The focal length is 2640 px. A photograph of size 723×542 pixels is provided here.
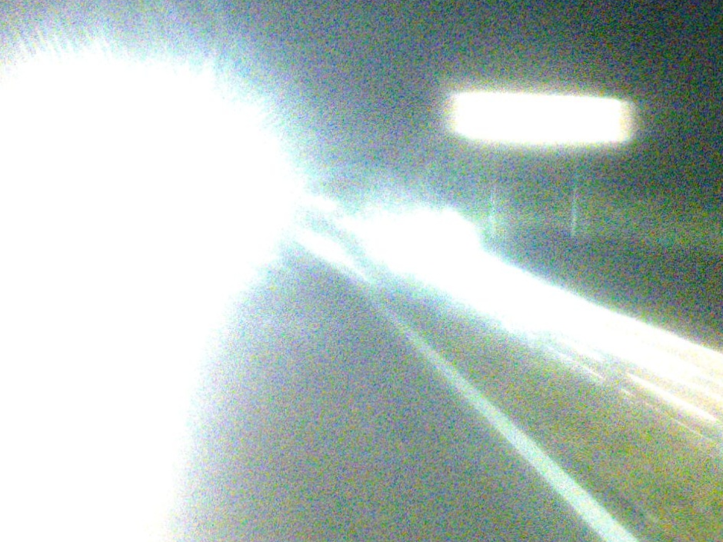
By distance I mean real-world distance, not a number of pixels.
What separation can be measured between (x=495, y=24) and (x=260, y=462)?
65.8ft

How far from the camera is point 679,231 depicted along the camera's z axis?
109 ft

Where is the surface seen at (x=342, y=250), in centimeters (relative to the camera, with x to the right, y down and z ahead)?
(-24, -26, 3346)

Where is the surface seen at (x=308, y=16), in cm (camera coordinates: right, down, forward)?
(-67, -320, 3328)

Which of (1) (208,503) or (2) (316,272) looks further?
(2) (316,272)

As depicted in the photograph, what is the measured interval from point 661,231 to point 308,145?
15.1 ft

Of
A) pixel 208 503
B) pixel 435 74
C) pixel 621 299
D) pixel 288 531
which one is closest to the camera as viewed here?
pixel 288 531

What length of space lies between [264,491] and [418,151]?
21202mm

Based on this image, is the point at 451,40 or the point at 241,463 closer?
the point at 241,463

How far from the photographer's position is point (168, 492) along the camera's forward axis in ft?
40.9

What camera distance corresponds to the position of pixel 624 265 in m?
30.9

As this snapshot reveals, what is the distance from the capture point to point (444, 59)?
109 feet

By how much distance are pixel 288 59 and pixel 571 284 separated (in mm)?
5702

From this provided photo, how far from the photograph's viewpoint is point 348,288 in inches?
1319

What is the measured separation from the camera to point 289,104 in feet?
110

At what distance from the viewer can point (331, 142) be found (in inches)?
1318

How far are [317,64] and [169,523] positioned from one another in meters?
22.3

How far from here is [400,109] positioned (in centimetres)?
3348

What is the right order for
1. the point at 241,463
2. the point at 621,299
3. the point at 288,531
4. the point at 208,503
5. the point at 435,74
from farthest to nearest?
the point at 435,74, the point at 621,299, the point at 241,463, the point at 208,503, the point at 288,531

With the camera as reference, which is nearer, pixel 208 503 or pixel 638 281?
pixel 208 503

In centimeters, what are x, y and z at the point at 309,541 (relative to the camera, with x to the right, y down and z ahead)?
(-21, 111, 1090)

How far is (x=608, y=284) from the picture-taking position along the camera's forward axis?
91.4 feet

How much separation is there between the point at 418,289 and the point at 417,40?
3.15 metres
